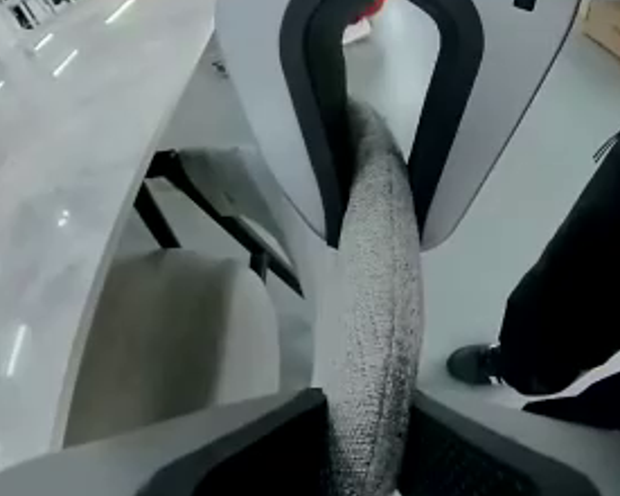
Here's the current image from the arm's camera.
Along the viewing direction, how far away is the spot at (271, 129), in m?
0.102
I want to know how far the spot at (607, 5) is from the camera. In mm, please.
1036
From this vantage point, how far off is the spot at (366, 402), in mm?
93
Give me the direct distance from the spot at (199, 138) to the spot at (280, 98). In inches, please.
62.3
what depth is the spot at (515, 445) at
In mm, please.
60
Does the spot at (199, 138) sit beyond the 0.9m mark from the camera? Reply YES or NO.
YES
